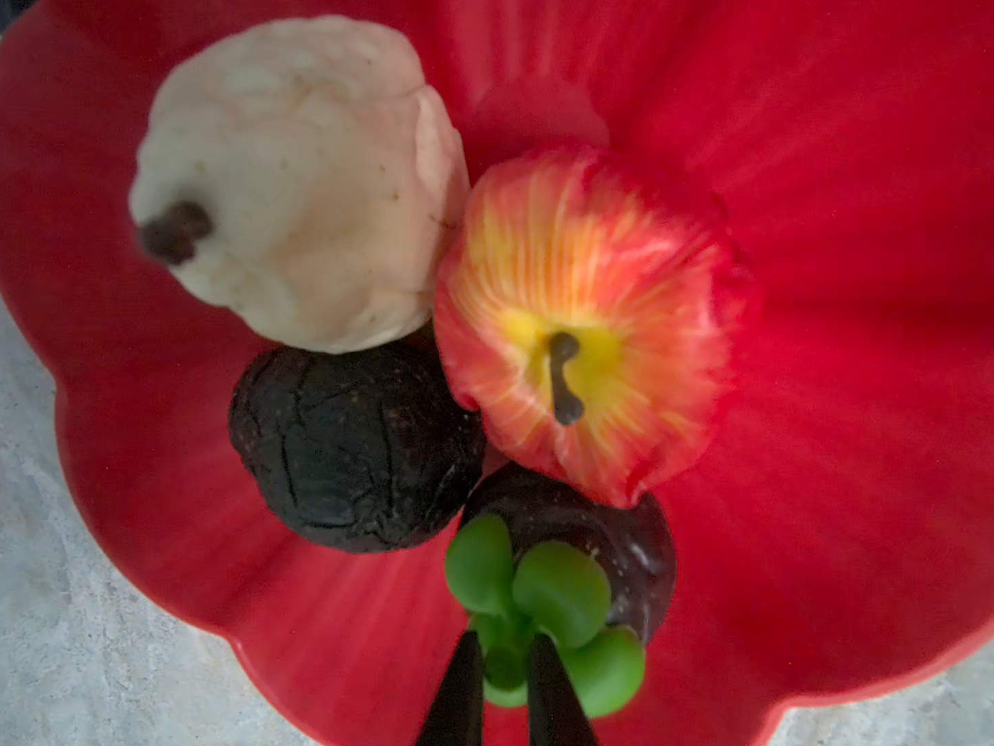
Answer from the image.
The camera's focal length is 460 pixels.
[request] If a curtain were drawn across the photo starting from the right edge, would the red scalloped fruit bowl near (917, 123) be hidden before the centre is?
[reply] Yes.
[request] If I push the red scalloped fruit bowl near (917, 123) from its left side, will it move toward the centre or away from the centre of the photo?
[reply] Away from the centre.
